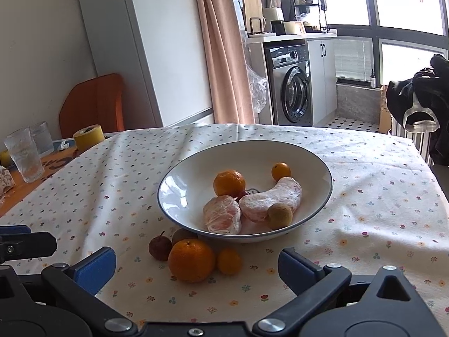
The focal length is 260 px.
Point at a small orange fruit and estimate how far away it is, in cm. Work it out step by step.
Location: (190, 258)
Opposite edges: (168, 260), (215, 260)
Apparent size = 215 - 168 = 47 px
Physical size ~ 4.2 cm
Distance = focal length * physical size / apparent size = 260 * 4.2 / 47 = 23.2 cm
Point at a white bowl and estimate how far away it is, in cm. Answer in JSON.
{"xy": [184, 190], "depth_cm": 33.8}
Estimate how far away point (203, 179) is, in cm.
36.1
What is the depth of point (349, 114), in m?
2.333
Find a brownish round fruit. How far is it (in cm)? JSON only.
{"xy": [159, 245], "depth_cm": 26.0}
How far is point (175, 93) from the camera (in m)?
1.132
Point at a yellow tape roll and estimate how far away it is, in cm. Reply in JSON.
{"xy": [89, 136], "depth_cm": 61.7}
